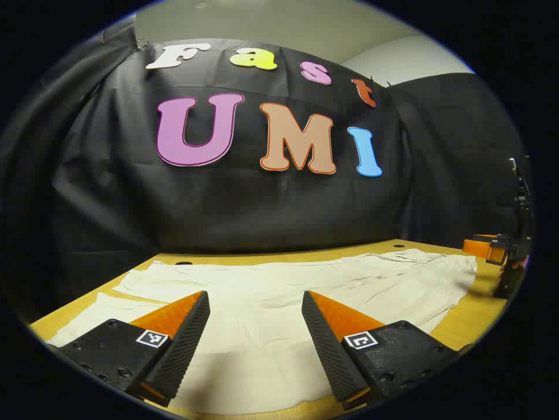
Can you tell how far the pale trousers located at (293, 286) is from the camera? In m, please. Around 0.330 m
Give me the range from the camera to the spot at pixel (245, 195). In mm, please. Around 610 mm
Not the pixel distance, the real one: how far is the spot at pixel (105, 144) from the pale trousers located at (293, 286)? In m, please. Around 0.755 m
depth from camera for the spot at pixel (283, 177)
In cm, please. Around 64.1 cm
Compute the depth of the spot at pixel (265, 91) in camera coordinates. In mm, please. Around 603 mm
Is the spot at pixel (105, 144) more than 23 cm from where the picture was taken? Yep
